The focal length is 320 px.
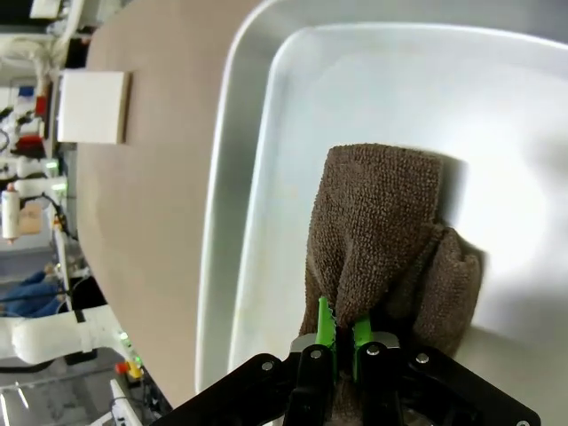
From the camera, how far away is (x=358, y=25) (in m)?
0.14

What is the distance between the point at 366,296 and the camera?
115 millimetres

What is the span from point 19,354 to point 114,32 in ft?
2.47

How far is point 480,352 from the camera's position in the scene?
11.5cm

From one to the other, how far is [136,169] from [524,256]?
15.83 inches

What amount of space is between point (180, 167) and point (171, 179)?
2.3 cm

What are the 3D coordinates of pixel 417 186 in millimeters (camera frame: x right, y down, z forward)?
(53, -14, 115)

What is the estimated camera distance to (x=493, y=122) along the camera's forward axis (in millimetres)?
106

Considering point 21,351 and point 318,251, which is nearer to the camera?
point 318,251

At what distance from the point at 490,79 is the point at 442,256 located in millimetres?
76

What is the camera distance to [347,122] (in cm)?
15.8

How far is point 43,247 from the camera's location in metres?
4.50

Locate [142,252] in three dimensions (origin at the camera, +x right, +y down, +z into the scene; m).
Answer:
(-0.173, 0.038, 0.387)

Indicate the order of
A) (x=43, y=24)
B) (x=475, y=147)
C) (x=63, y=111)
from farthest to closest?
1. (x=43, y=24)
2. (x=63, y=111)
3. (x=475, y=147)

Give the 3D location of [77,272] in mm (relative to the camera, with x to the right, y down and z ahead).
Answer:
(-1446, 360, 2005)

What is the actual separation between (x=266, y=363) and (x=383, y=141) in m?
0.11

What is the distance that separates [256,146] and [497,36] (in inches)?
6.18

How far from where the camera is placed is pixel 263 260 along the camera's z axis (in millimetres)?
215

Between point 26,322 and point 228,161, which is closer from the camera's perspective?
point 228,161

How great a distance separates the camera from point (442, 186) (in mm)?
126

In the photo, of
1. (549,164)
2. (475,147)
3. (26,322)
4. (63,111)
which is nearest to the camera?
(549,164)

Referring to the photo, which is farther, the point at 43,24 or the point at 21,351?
the point at 43,24

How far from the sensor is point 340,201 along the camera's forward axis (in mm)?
131
